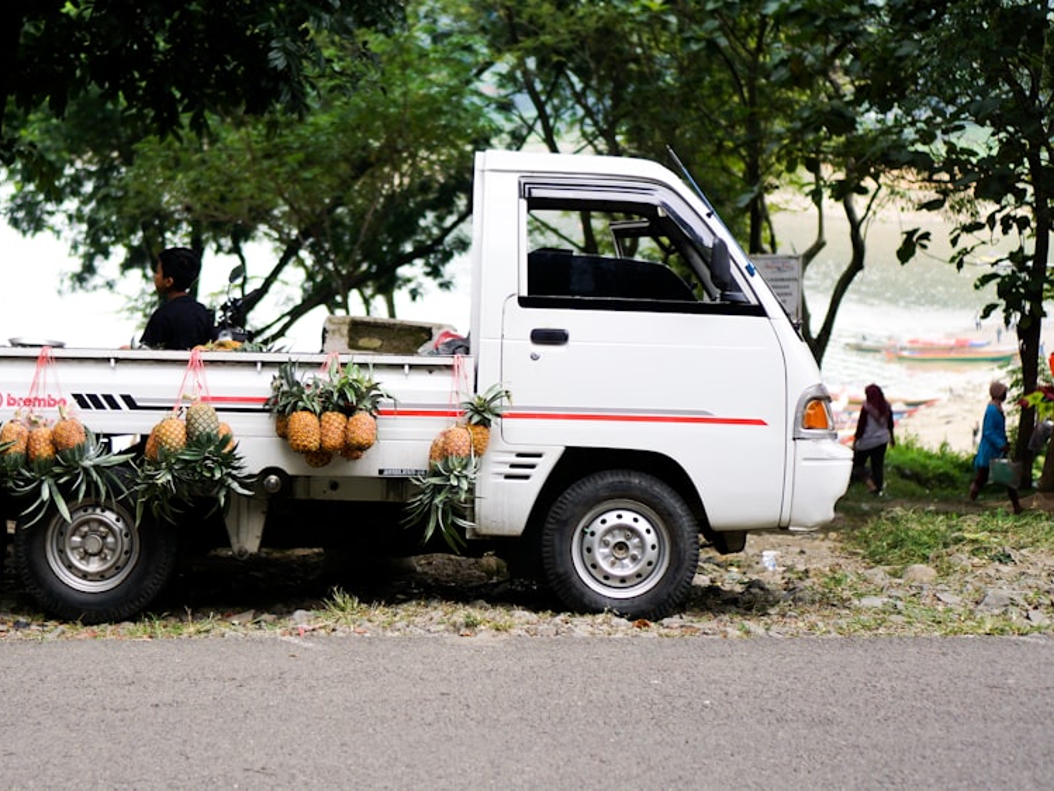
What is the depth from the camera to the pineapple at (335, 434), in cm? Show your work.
Edges: (334, 411), (331, 453)
True size across the line of sight ≈ 21.1 cm
Size in the image = √((334 − 331)² + (453 − 411)²) = 42 px
Focal length ≈ 1520 px
Depth = focal length × true size / size in the image = 1520 × 21.1 / 42 = 763.6 cm
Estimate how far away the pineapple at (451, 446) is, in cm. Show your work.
Edges: (429, 449), (473, 449)
True size across the line of sight ≈ 22.4 cm
Size in the image = 473 − 429 = 44 px
Depth = focal length × true size / size in the image = 1520 × 22.4 / 44 = 773.8 cm
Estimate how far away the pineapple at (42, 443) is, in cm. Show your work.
Edges: (39, 418), (39, 463)
True size across the line of sight ≈ 22.5 cm
Size in the image = 463 − 418 = 45 px
Depth = focal length × true size / size in the image = 1520 × 22.5 / 45 = 760.0 cm
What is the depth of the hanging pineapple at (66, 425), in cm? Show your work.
Edges: (66, 404), (66, 451)
True size across the line of sight ≈ 23.4 cm
Size in the image = 451 − 404 = 47 px
Depth = focal length × true size / size in the image = 1520 × 23.4 / 47 = 756.8 cm
